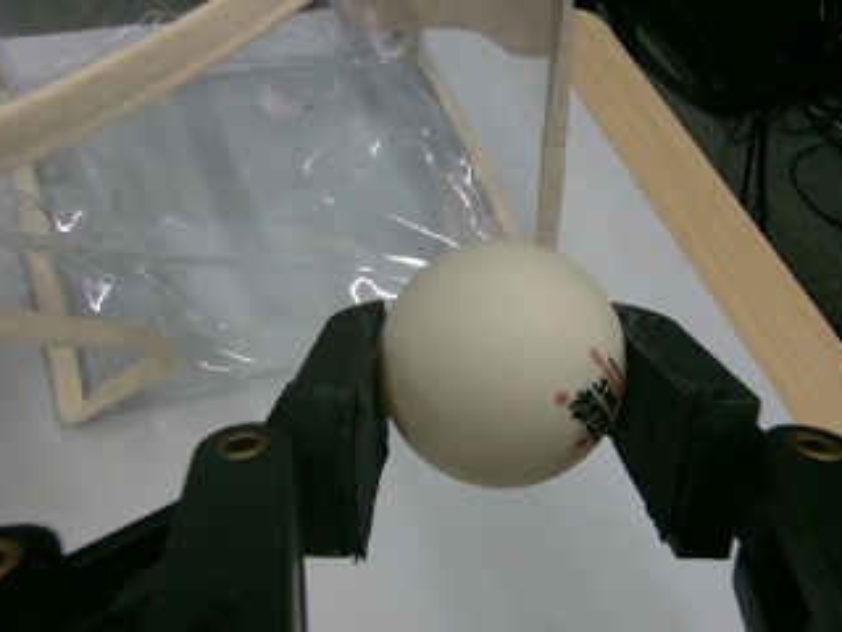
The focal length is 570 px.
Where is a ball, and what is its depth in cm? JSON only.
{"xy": [498, 359], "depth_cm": 7.9}
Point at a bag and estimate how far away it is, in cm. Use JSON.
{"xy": [261, 185], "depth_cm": 32.6}
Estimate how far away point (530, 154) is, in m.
0.38
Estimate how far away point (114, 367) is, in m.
0.26
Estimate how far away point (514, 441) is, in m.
0.08
